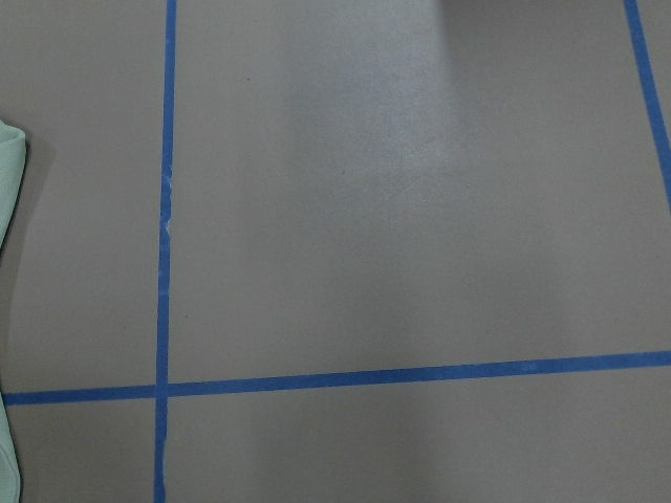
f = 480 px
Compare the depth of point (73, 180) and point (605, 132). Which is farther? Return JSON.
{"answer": "point (73, 180)"}
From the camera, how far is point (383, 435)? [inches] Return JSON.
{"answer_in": 13.9}
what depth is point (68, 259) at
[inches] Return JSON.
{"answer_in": 16.6}
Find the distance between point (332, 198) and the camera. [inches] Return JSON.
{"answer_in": 15.7}
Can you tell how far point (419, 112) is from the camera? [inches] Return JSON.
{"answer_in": 15.9}
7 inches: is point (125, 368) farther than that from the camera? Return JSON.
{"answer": true}
